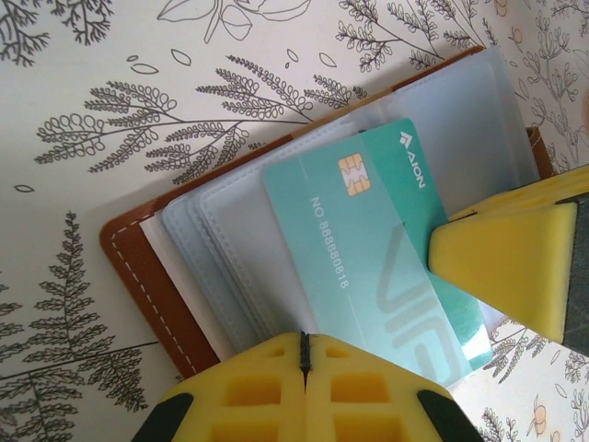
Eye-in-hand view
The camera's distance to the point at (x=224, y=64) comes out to 100 mm.
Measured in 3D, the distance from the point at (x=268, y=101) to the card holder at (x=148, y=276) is 59 mm.
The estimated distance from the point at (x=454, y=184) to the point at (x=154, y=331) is 107 mm.
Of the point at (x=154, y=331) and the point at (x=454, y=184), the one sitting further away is the point at (x=454, y=184).
